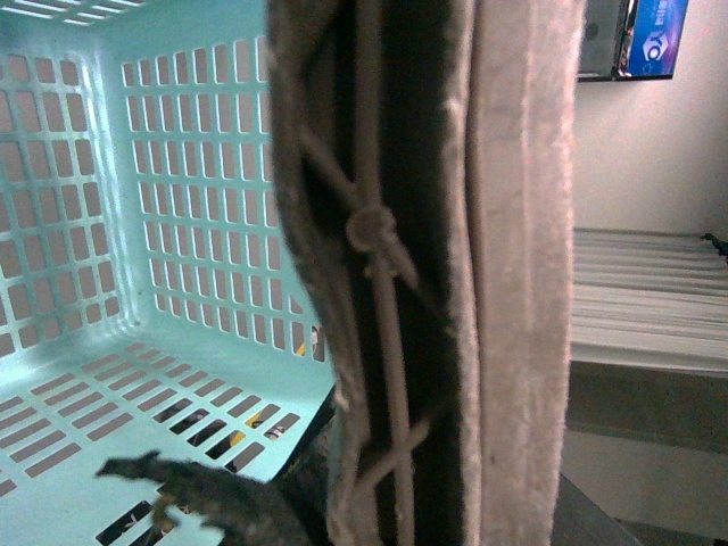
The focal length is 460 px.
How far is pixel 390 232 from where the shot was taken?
0.252 ft

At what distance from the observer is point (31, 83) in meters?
0.261

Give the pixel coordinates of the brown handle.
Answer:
(519, 273)

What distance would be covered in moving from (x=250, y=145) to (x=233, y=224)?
0.052 metres

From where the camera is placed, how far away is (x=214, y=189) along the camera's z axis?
28.7cm

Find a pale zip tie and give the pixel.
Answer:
[369, 234]

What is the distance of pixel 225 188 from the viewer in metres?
0.283

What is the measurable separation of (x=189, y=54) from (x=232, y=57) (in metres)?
0.030

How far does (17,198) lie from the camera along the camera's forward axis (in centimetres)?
26.6

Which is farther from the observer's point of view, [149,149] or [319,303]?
[149,149]

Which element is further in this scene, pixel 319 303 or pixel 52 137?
pixel 52 137

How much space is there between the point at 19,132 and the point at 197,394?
7.26 inches

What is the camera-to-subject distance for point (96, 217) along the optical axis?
0.306 metres

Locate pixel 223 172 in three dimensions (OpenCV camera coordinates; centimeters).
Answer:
(-8.6, -6.6, 28.0)

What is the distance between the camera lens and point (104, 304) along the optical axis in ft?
1.061

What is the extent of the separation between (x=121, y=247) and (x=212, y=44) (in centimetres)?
15.6

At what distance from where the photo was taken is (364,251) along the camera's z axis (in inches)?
3.02

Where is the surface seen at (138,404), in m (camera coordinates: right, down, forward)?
(-0.135, 0.075, 0.271)
